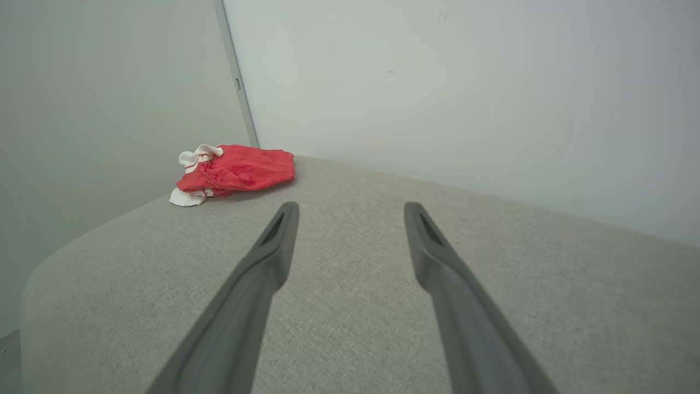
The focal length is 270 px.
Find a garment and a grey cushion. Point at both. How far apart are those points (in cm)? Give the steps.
Garment: pixel (227, 168), depth ~ 42.6 cm
Grey cushion: pixel (589, 282), depth ~ 22.6 cm
Offset across the image ~ 42.4 cm
Depth offset = 42.6 - 22.6 = 20.0 cm
Distance = sqrt(offset across the image**2 + depth offset**2) = sqrt(42.4**2 + 20.0**2) = 46.9 cm
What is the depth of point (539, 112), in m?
0.438
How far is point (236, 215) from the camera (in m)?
0.384
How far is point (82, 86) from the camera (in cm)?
62.1
